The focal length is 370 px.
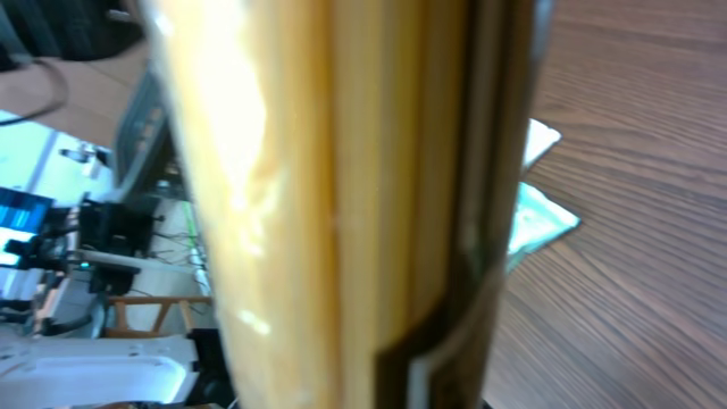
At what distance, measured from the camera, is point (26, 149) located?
2394mm

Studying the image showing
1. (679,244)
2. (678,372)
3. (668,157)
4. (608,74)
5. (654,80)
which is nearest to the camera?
(678,372)

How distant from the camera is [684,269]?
291mm

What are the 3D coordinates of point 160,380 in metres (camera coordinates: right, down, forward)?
(-0.234, 0.208, 0.428)

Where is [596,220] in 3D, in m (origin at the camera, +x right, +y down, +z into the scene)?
(0.222, 0.017, 0.343)

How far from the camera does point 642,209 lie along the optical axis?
1.054 feet

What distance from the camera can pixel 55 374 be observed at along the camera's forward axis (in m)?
0.36

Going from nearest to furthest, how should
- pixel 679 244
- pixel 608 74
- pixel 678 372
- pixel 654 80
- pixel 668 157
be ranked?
pixel 678 372, pixel 679 244, pixel 668 157, pixel 654 80, pixel 608 74

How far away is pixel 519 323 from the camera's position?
361 mm

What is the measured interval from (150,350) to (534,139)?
0.50m

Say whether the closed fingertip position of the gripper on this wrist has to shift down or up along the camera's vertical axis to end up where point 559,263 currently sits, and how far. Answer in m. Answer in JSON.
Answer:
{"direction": "down", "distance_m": 0.023}

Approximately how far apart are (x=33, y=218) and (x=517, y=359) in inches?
111.80

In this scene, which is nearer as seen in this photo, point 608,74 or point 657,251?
point 657,251

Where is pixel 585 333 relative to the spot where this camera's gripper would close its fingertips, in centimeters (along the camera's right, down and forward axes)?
(19.8, 8.0, 22.7)

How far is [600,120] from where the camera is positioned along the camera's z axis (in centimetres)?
36.9

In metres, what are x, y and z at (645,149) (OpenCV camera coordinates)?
(0.262, -0.049, 0.334)

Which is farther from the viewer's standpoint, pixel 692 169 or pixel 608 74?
pixel 608 74

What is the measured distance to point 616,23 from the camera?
38.8cm

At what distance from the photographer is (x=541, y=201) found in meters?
0.37

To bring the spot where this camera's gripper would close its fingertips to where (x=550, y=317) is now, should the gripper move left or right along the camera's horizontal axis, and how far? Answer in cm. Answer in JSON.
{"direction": "right", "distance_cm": 17.9}

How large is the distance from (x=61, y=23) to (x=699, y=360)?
479mm

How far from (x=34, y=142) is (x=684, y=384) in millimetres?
3260

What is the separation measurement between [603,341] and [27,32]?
0.47 m

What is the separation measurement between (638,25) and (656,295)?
270 mm

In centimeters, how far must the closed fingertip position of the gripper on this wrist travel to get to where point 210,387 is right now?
45.5

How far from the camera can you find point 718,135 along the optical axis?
11.93 inches
